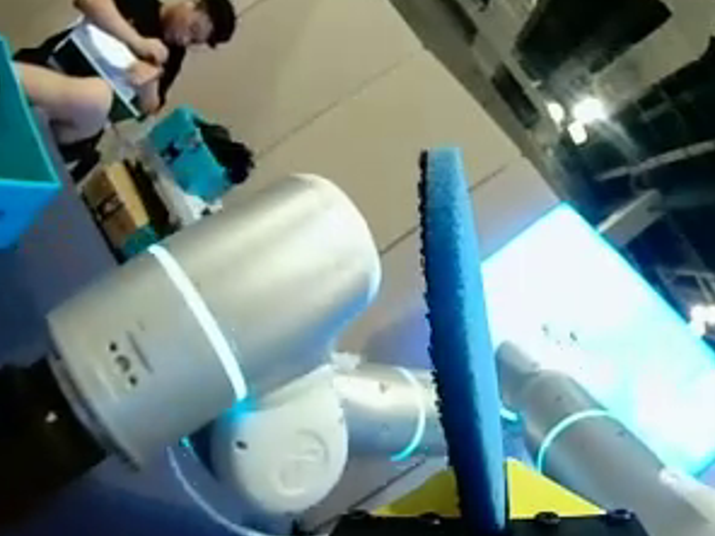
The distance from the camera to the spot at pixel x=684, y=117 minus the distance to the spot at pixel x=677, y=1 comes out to 1.0 meters.
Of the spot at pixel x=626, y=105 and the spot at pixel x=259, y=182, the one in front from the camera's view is the spot at pixel x=259, y=182.
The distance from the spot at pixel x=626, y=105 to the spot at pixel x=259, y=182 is 4.9 meters.
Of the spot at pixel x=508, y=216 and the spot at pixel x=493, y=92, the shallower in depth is the spot at pixel x=508, y=216.
